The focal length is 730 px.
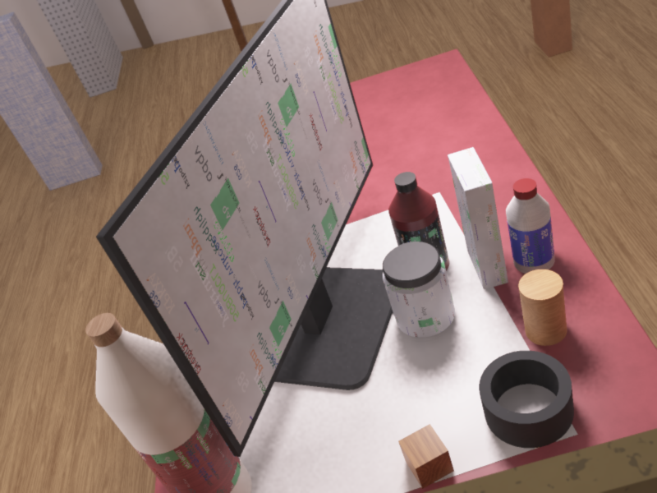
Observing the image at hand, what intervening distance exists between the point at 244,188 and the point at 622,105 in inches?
80.54

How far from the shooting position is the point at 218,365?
77.2 cm

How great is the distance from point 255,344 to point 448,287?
27.9 centimetres

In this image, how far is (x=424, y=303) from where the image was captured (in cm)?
93.8

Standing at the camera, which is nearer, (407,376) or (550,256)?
(407,376)

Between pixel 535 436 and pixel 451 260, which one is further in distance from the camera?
pixel 451 260

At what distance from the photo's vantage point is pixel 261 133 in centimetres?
84.5

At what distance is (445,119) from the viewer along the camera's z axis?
4.513ft

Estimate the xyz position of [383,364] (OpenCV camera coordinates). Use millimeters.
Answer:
(73, 158, 972)

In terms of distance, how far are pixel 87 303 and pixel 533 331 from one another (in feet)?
6.23

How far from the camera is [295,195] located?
926 millimetres

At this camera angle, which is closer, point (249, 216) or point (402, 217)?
point (249, 216)

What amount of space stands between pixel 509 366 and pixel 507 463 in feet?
0.37

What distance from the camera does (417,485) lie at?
82.6 cm

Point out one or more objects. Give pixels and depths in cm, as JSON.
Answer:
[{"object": "cylinder", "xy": [543, 306], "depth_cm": 87.7}, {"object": "box", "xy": [479, 217], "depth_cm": 94.0}, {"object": "bottle", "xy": [161, 413], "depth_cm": 72.9}, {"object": "block", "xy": [426, 456], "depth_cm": 80.2}]

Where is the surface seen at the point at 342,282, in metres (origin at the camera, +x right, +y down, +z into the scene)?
(0.021, 0.054, 1.099)

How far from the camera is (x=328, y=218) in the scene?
1020 millimetres

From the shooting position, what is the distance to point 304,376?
3.215 feet
